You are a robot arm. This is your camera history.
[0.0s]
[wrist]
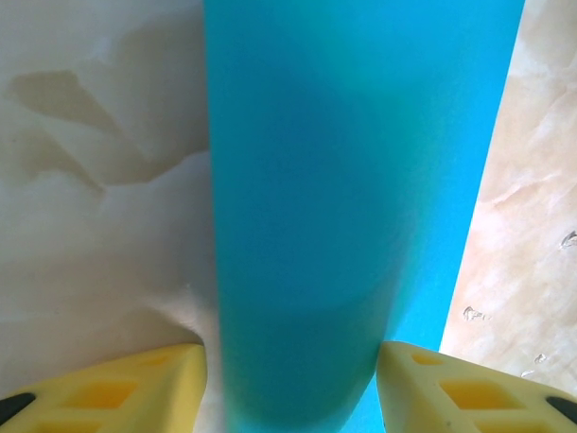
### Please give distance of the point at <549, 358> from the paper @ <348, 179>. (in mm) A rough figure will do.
~182 mm

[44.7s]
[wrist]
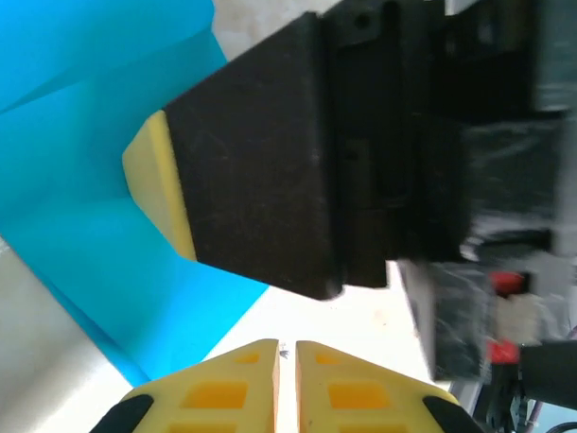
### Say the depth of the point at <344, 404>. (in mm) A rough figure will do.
Approximately 71 mm.

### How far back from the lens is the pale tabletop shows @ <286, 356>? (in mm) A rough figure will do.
It's about 157 mm away.

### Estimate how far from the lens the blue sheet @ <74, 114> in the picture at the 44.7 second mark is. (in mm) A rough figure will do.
About 103 mm from the camera.

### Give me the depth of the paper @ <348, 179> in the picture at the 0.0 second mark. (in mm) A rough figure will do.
I'd say 82 mm.

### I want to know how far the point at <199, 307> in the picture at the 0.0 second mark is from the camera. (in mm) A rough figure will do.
It's 85 mm away.

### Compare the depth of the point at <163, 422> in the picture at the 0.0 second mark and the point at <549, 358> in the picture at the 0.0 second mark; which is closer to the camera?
The point at <163, 422> in the picture at the 0.0 second mark is the nearer one.

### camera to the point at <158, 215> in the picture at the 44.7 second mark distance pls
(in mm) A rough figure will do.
Estimated at 92 mm.

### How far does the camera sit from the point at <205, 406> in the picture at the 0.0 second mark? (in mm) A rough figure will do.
About 99 mm.

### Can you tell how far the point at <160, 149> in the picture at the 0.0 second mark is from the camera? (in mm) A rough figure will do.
Roughly 67 mm.

